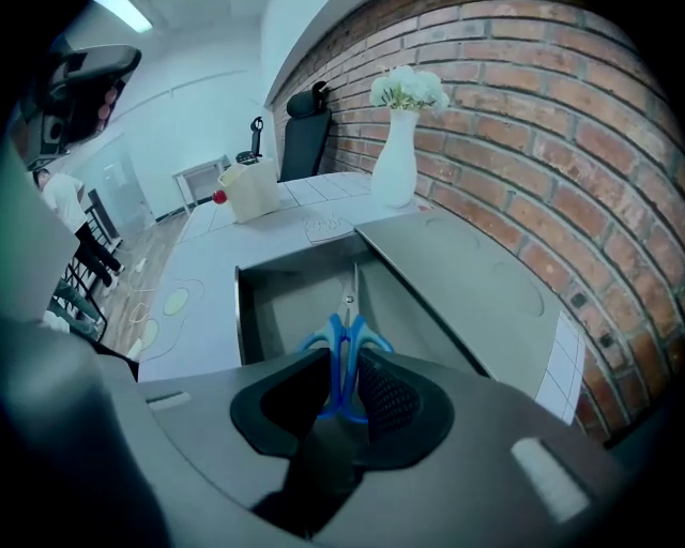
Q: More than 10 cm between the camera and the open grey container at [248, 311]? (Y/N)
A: Y
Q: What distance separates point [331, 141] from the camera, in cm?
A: 70.6 cm
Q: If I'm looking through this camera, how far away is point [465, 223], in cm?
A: 21.5 cm
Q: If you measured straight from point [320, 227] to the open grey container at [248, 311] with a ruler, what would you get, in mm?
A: 184 mm
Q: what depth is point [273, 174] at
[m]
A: 0.276 m
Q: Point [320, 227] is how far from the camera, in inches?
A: 11.0 in
